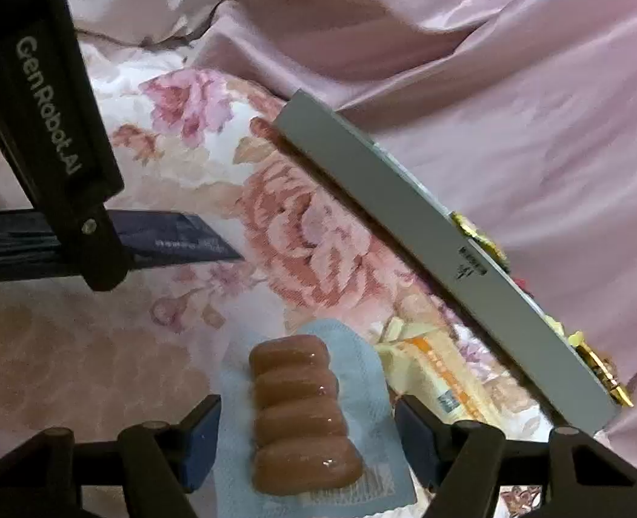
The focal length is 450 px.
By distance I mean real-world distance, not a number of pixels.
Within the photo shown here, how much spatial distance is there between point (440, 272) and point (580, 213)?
0.341m

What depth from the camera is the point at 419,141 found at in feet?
1.954

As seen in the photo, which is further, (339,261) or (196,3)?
(196,3)

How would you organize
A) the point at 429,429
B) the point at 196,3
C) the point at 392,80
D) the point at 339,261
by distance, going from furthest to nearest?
the point at 392,80
the point at 196,3
the point at 339,261
the point at 429,429

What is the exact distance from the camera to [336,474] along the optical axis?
11.3 centimetres

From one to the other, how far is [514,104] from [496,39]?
0.140 m

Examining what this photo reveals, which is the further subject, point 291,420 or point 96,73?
point 96,73

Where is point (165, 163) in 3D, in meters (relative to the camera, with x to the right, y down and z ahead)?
(-0.114, -0.073, 0.318)

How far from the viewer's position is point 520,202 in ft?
1.808

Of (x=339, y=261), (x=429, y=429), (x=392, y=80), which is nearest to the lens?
(x=429, y=429)

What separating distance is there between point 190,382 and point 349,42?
0.432 m

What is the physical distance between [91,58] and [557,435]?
0.417 meters

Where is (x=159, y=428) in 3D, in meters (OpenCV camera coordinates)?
(-0.035, 0.037, 0.090)

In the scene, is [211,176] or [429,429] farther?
[211,176]

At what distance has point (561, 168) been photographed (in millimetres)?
533

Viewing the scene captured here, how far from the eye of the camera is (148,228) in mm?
176

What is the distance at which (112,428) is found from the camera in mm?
141

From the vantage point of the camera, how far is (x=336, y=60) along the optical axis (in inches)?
19.82

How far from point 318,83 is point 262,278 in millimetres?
325

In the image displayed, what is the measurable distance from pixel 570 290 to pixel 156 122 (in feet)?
1.797

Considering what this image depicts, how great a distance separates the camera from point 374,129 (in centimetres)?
58.8

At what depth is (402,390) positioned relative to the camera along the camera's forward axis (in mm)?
239

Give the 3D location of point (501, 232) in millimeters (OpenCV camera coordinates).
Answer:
(241, -38, 557)
